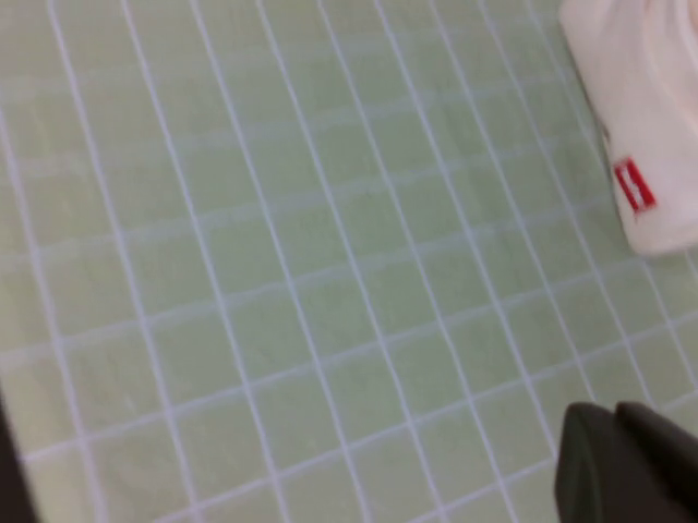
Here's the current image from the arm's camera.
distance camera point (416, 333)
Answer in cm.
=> approx. 30.2 cm
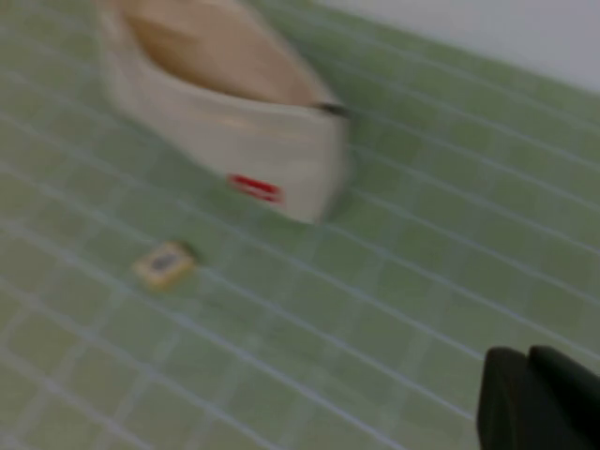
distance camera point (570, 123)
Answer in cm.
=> approx. 41.5 cm
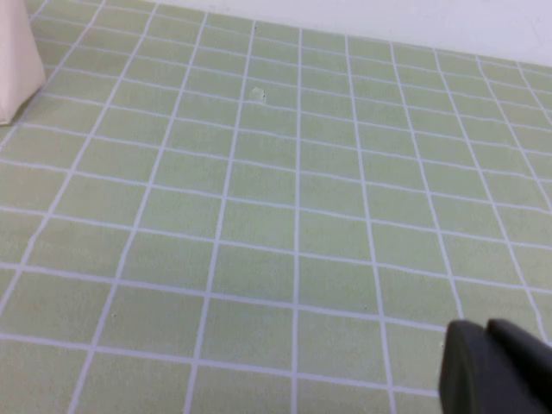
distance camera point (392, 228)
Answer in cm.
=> approx. 22.2 cm
